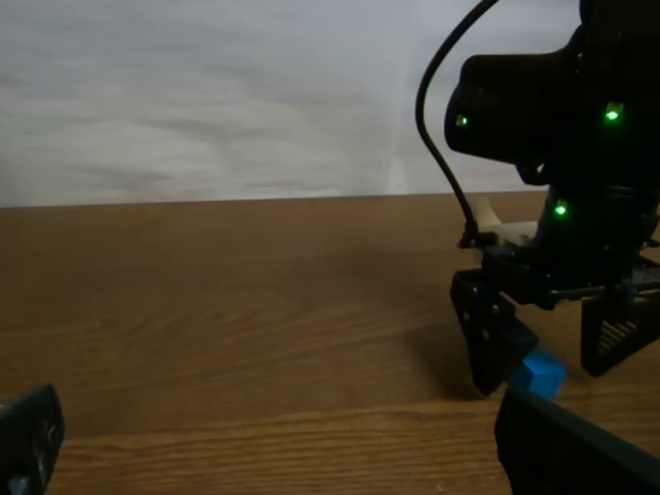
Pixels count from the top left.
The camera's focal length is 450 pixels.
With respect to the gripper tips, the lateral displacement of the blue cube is eighteen centimetres right.
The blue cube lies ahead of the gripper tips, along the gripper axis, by eighteen centimetres.
